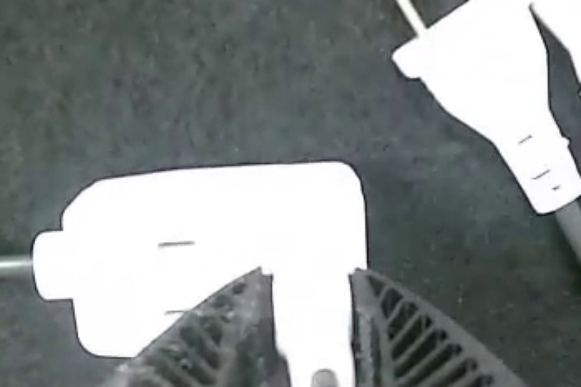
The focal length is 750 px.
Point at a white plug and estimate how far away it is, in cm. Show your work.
Pixel: (478, 58)
Edge pixels: (439, 100), (539, 37)
Apparent span = sqrt((539 - 439)^2 + (100 - 37)^2) = 118 px
True span ≈ 1.9 cm
Depth = focal length * true span / apparent span = 750 * 1.9 / 118 = 12.1 cm
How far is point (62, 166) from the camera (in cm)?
13.5
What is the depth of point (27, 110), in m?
0.131
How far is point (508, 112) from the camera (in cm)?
12.6
